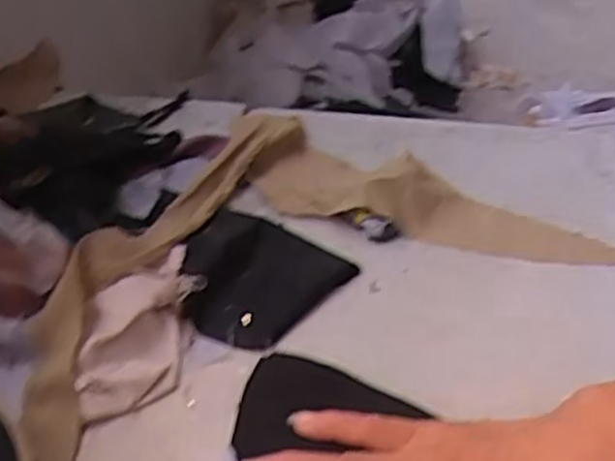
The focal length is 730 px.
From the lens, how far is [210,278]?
0.515 metres

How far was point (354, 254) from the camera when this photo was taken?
0.531 m

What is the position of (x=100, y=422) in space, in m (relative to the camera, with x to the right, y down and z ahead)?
(-0.126, 0.117, 0.444)

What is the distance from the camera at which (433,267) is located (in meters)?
0.519

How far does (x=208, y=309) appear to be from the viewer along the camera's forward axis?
1.640 feet

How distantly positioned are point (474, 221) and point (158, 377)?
25.7 centimetres

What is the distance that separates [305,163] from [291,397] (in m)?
0.283

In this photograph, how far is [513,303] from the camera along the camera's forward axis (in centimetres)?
49.6

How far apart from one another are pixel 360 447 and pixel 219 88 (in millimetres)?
1149

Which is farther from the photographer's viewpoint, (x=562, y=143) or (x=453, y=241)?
(x=562, y=143)

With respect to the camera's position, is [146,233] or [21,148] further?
[21,148]

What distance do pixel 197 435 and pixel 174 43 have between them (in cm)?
96.1

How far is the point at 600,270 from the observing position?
1.690ft

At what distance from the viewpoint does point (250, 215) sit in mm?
578

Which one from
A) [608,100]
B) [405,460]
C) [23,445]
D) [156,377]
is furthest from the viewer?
[608,100]

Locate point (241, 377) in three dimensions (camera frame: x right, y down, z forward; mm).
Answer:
(-41, 92, 461)

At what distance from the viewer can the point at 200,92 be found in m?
1.427

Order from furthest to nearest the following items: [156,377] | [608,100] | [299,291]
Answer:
[608,100]
[299,291]
[156,377]

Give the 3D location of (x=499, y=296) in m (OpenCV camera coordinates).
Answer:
(0.130, 0.045, 0.498)

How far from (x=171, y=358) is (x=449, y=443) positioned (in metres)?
0.206

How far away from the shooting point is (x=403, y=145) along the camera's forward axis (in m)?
0.656

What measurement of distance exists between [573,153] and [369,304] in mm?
241

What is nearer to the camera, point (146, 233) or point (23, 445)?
point (23, 445)
